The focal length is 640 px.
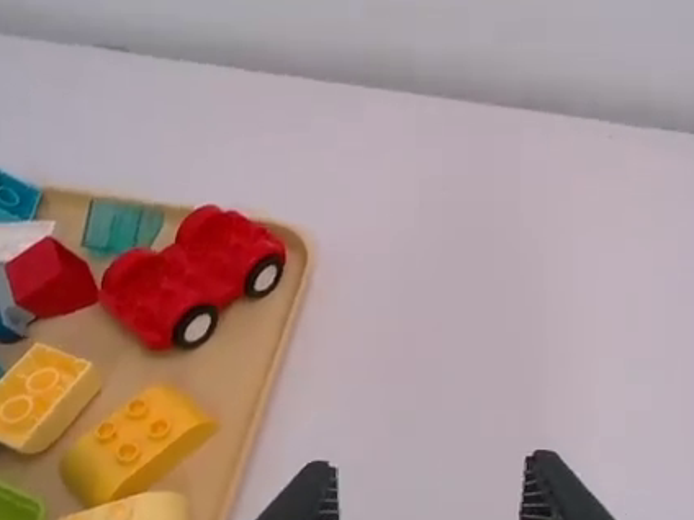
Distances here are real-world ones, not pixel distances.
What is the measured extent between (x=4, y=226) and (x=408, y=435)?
0.869 feet

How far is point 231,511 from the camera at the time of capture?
298mm

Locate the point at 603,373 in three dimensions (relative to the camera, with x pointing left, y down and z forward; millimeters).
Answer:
(-145, 65, 347)

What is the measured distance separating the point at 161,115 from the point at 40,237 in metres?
0.159

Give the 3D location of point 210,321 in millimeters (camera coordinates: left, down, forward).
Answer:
(72, 33, 357)

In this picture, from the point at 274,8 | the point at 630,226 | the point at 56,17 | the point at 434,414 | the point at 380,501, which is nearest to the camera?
the point at 380,501

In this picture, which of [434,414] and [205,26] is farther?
[205,26]

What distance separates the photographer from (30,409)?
0.306m

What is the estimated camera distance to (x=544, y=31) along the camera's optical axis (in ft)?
1.654

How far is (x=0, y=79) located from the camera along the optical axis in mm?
547

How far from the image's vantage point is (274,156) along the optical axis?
48.1 centimetres

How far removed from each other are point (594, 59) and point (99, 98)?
1.318 feet

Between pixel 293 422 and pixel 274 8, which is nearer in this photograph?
pixel 293 422

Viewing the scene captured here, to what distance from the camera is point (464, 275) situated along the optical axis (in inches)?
15.69

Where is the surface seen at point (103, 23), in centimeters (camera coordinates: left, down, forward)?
(21.3, -21.0, 59.4)

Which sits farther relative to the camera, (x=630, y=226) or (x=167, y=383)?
(x=630, y=226)

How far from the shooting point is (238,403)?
1.094ft

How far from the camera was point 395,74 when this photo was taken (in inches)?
22.19

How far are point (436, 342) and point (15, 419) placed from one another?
208 mm

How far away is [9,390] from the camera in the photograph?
0.314 m

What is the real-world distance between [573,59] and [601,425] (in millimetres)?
325

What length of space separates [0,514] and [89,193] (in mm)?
223

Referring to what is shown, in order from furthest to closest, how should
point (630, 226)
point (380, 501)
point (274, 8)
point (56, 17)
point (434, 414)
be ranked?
1. point (56, 17)
2. point (274, 8)
3. point (630, 226)
4. point (434, 414)
5. point (380, 501)
